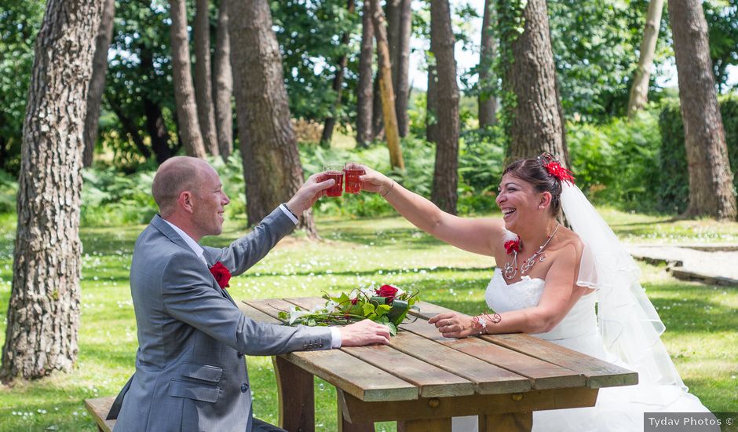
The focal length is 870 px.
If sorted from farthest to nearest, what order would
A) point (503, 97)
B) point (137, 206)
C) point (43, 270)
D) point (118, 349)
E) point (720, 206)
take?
1. point (137, 206)
2. point (720, 206)
3. point (503, 97)
4. point (118, 349)
5. point (43, 270)

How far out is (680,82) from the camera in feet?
55.0

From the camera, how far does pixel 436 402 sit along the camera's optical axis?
331 cm

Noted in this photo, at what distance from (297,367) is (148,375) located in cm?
159

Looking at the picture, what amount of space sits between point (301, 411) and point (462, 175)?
1784 centimetres

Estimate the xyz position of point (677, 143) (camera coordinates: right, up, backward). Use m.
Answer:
(7.00, 1.65, -19.86)

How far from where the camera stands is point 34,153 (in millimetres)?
6594

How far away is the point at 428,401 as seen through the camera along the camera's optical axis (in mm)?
3328

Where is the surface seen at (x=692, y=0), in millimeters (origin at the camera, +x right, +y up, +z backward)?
(6027, 4021, -16312)

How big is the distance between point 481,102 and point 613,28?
516cm

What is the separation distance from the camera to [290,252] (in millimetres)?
14391

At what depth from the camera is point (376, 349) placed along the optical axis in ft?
12.5

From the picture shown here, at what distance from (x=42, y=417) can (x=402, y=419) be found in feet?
12.6

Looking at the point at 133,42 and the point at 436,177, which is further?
the point at 133,42

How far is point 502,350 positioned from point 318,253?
34.8 feet

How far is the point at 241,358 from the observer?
12.7ft

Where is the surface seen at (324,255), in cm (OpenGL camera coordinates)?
(-71, -64, -1402)

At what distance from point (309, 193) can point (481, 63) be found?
2029cm

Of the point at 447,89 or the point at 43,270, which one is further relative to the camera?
the point at 447,89

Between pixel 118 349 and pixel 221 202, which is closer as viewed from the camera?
pixel 221 202

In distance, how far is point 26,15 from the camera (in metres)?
29.0

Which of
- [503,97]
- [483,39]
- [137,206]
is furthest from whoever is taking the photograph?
[483,39]

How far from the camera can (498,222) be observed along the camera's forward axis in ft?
17.3
